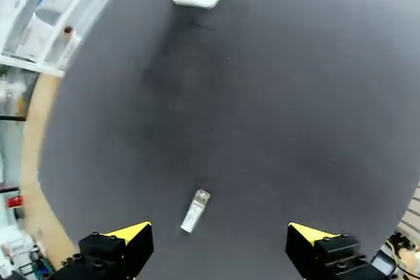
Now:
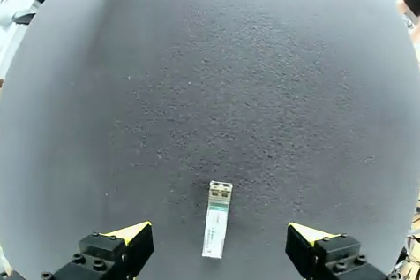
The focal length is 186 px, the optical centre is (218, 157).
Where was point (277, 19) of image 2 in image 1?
[288, 88]
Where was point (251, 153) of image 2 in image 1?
[227, 182]
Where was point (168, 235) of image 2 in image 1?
[166, 209]
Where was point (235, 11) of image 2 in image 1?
[257, 73]
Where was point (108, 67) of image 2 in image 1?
[158, 90]
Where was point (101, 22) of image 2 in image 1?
[160, 44]
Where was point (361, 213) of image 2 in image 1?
hidden
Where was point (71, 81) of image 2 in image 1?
[131, 87]
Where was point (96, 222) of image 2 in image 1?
[126, 186]
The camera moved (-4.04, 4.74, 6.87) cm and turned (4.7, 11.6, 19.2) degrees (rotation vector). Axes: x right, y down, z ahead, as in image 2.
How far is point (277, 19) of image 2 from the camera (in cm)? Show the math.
Same point in image 1: (288, 88)
Lens distortion: too large to triangulate
Estimated depth ≈ 12.3 cm
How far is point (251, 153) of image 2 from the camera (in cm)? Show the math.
Same point in image 1: (227, 182)
Lens distortion: small
Without the rotation = (227, 182) rotated by (-4.7, -11.6, -19.2) degrees = (200, 200)
Shift in x = 200 - 251 = -51 px
Pixels from centre = 200 - 218 = -18 px
Depth = (focal length × move right - pixels from centre × move ahead) / shift = (186 × (-4.04) - (-18) × 6.87) / (-51) = (-751.44 - (-123.66)) / (-51) = -627.78 / (-51) = 12.3 cm
